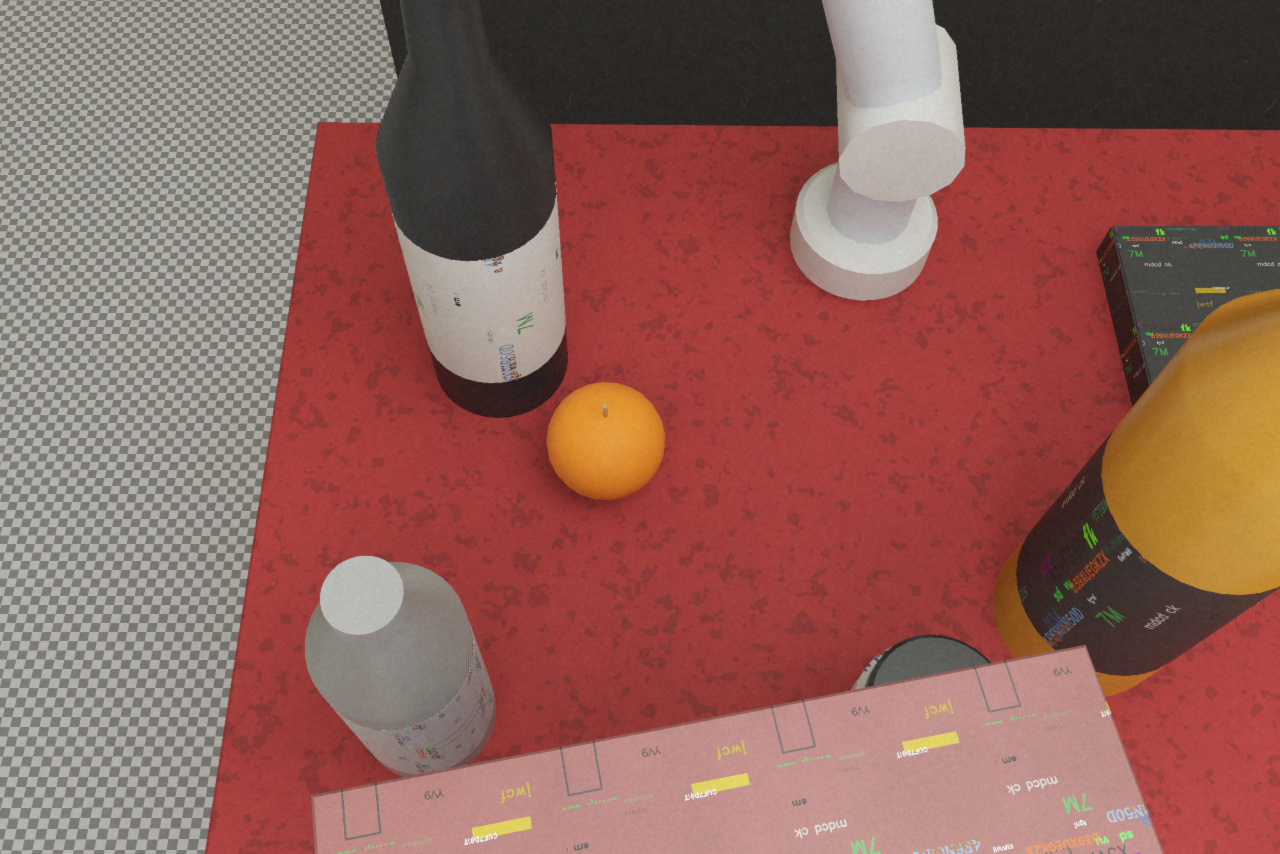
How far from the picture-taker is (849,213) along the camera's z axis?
66.0cm

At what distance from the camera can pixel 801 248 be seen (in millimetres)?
692

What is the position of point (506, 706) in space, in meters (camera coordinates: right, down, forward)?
(-0.066, 0.138, 0.587)

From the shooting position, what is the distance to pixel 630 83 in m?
1.088

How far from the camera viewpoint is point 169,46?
5.703 ft

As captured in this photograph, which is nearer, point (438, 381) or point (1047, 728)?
point (1047, 728)

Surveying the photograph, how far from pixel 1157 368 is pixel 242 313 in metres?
1.191

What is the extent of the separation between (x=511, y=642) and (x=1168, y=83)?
849mm

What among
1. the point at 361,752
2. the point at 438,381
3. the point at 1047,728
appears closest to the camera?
the point at 1047,728

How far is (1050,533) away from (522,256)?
26.9 centimetres

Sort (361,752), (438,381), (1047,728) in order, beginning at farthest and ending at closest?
(438,381) > (361,752) > (1047,728)

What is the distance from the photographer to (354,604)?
428 mm

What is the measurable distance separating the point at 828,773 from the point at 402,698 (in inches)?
8.65

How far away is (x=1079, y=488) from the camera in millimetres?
506

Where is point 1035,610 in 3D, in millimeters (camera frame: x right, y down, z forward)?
(187, 87, 561)

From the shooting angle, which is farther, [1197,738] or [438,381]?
[438,381]

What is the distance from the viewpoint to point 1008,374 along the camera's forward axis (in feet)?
2.229

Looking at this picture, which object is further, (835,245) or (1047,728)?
(835,245)

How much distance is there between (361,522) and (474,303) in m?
0.149

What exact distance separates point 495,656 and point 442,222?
0.224m

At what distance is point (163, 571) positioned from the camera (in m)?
1.370

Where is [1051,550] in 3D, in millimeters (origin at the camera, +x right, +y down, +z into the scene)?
(184, 55, 533)

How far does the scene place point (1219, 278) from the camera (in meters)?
0.681
